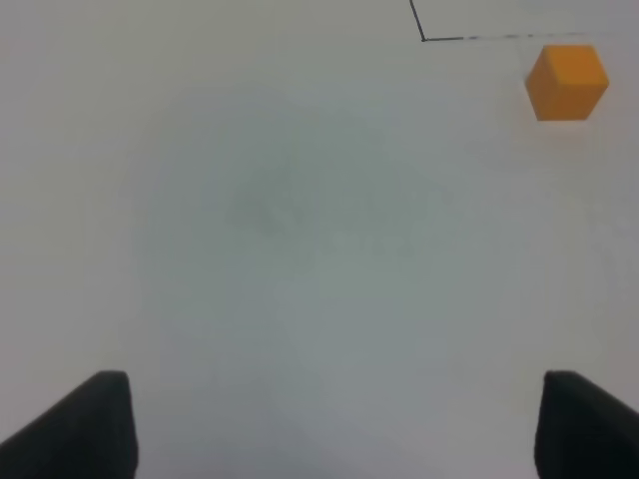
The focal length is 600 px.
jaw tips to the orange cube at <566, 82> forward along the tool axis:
34.3 cm
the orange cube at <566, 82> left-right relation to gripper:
Right
